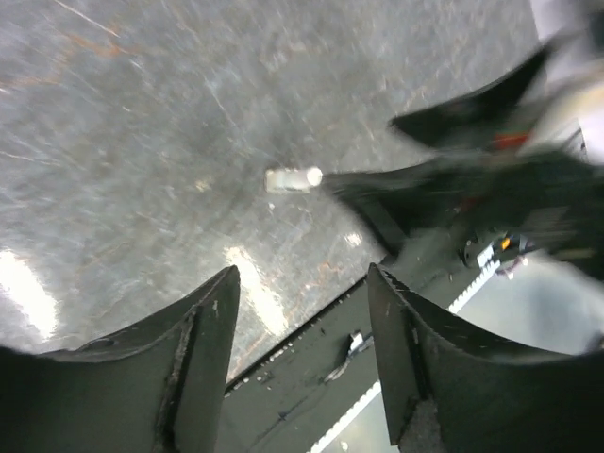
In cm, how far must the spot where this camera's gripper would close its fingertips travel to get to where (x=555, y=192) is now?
12.7

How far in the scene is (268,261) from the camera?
363mm

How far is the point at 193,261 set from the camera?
326 millimetres

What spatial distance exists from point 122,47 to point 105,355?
0.302 meters

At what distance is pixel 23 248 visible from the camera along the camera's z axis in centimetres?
26.3

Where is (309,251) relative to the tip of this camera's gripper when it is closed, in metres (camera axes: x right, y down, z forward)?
(0.003, 0.006, 0.237)

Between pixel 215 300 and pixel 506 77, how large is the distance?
0.215m

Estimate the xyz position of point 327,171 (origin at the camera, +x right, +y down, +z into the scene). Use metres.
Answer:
(0.021, -0.060, 0.394)

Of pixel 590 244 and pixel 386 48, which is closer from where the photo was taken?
pixel 590 244

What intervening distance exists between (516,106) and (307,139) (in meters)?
0.202

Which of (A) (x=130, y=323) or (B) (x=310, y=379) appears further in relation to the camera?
(B) (x=310, y=379)

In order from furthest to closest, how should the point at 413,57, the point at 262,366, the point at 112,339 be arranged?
the point at 413,57, the point at 262,366, the point at 112,339

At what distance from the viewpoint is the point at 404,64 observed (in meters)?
0.447

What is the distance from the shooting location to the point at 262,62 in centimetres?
35.3

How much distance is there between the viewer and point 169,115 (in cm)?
31.1

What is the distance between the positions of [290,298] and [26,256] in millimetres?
223

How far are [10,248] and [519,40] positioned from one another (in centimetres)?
69.7

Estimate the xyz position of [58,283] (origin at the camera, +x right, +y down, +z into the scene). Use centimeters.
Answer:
(-18.6, 4.2, 27.5)

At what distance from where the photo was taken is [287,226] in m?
0.372

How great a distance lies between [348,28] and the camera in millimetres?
403

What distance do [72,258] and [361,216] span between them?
0.721 ft

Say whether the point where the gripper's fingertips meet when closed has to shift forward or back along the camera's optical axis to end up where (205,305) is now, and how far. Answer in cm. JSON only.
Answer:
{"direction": "back", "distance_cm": 4.7}

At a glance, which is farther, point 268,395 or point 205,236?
point 268,395

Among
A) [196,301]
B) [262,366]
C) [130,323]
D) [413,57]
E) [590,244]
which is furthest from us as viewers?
[413,57]

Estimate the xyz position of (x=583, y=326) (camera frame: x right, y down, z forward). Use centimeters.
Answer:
(53.3, 18.9, 70.4)

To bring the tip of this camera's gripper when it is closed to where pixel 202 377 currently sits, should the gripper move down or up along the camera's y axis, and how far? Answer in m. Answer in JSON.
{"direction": "down", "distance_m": 0.020}

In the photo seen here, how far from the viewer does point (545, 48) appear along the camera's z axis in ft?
0.657
